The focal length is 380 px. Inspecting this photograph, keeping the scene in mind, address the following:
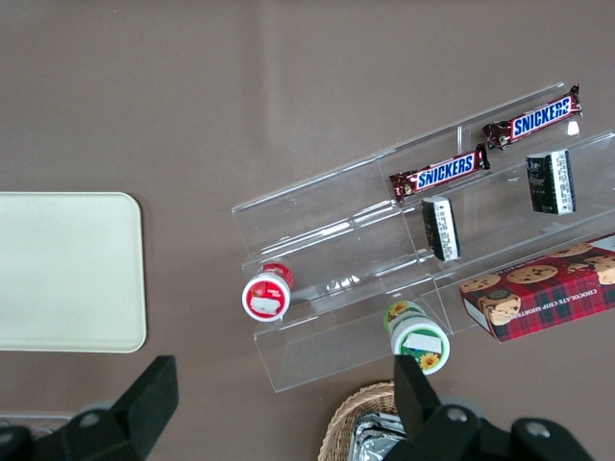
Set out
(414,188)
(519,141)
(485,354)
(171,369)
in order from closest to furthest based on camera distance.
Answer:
(171,369) → (414,188) → (519,141) → (485,354)

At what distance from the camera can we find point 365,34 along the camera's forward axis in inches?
21.04

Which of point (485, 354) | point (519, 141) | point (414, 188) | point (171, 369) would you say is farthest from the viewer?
point (485, 354)

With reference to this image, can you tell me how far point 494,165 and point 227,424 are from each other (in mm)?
567

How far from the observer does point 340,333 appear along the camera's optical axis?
55.7 cm

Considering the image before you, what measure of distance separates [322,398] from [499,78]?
0.540 meters

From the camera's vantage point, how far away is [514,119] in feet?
1.567

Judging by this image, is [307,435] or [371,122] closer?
[371,122]

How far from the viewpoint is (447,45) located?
1.746 ft

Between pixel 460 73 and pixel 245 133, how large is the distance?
0.316 meters

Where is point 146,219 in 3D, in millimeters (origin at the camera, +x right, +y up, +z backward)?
(-253, 12, -579)

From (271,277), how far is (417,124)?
1.011 ft

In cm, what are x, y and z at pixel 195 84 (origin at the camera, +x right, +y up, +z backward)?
(-17.0, 20.8, -55.2)

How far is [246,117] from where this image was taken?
1.819 feet

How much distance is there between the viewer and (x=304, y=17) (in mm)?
534

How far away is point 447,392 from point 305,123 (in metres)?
0.475

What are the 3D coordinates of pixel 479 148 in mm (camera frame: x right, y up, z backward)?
(207, 99, -477)

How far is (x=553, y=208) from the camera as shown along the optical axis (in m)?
0.426

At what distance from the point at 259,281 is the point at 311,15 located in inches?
14.88

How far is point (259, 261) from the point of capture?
0.554 meters

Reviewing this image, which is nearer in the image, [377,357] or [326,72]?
[377,357]

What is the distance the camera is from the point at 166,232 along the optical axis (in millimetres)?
580
